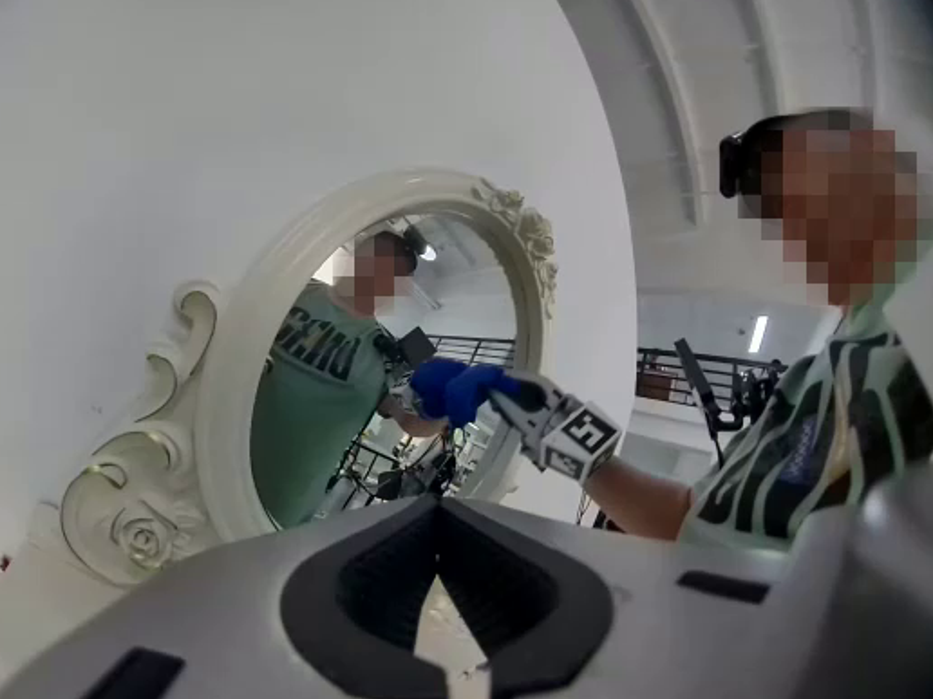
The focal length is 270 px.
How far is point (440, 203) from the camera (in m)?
0.330
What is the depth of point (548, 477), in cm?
69.9
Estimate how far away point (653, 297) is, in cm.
408.6
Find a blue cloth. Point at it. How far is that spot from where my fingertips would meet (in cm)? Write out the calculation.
Where the fingertips would meet: pixel (453, 488), depth ≈ 11.0 cm
Blue cloth: pixel (452, 391), depth ≈ 37.8 cm
Forward = object depth - fingertip depth = 37.8 - 11.0 = 26.8 cm
Right of the fingertips ≈ 1.7 cm
Down from the fingertips ≈ -1.4 cm
Distance = √(forward² + right² + down²) = √(26.8² + 1.7² + (-1.4)²) = 26.9 cm
